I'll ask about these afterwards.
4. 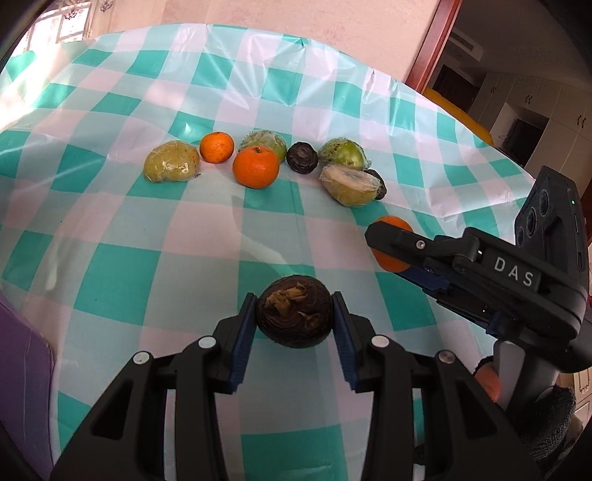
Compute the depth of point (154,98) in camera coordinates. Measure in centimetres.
About 22.1 centimetres.
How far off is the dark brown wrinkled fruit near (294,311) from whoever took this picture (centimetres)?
About 10.3 centimetres.
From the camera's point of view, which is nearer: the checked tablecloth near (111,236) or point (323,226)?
The checked tablecloth near (111,236).
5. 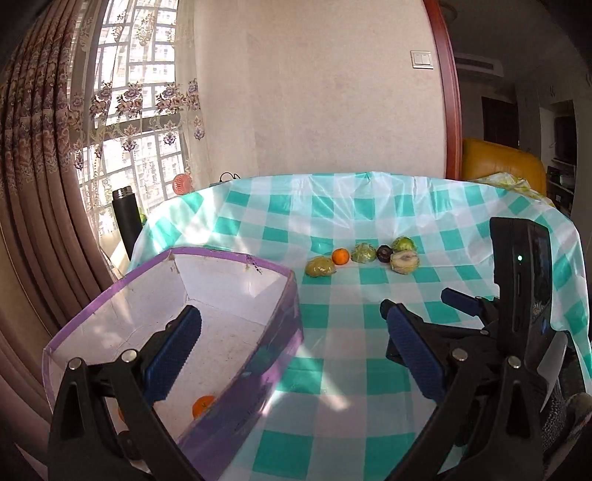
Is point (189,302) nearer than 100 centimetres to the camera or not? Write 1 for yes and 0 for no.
1
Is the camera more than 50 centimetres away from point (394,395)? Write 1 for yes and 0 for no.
0
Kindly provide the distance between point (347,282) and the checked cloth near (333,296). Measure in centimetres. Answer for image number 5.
About 5.0 centimetres.
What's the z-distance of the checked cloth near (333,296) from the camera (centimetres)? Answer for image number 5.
About 39.9 centimetres.
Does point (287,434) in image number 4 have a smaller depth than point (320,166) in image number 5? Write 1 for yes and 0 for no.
1
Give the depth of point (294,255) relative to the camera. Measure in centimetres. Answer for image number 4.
About 17.5 centimetres.
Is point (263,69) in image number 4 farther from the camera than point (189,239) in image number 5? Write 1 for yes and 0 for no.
0
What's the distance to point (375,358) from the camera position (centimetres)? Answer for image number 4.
About 7.2 centimetres.
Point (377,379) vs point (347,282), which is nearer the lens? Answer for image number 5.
Point (377,379).
